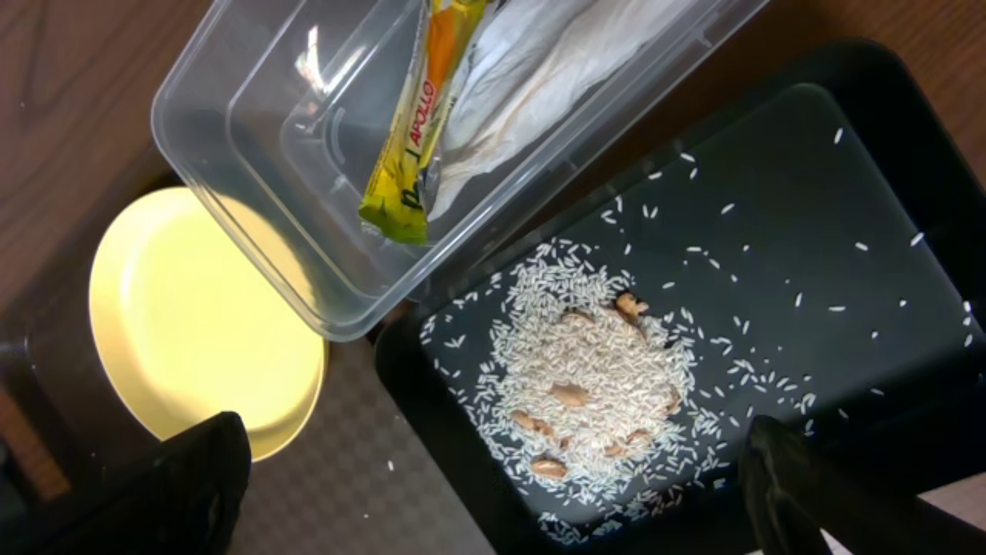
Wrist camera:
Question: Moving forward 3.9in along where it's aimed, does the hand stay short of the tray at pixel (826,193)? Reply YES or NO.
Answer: YES

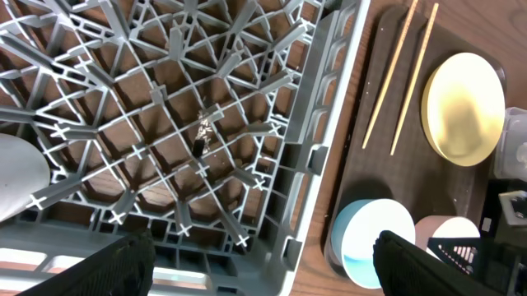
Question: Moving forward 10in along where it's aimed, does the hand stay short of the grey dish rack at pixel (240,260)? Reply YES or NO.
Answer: NO

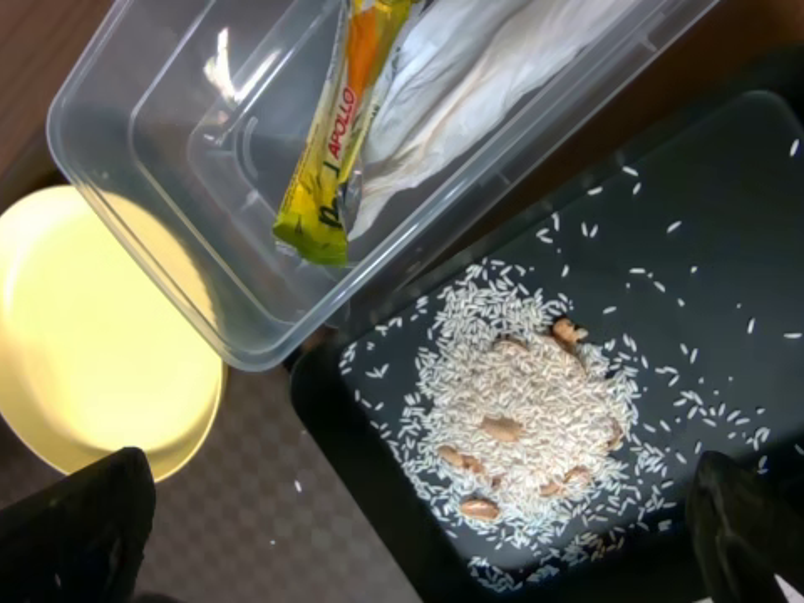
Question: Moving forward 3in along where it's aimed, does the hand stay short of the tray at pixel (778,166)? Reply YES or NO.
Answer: YES

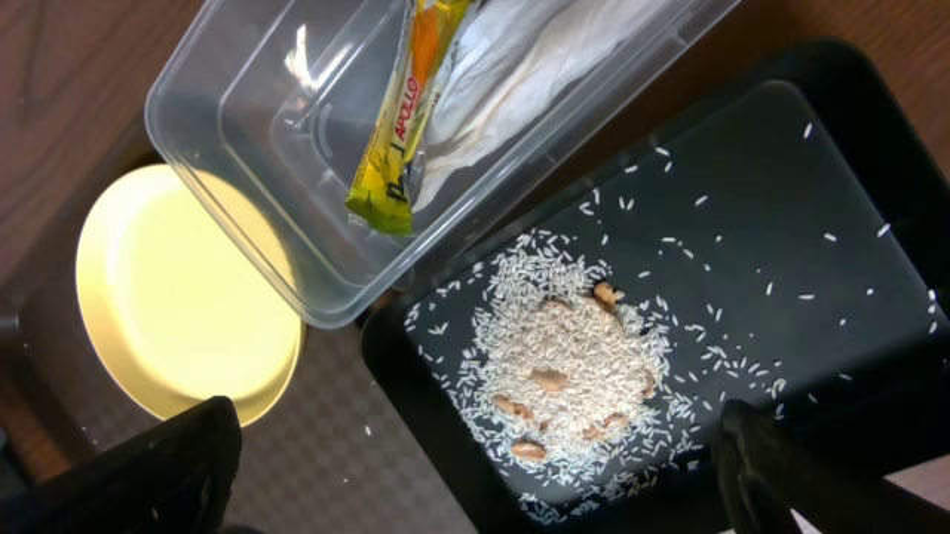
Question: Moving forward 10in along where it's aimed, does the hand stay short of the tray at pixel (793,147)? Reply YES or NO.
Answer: NO

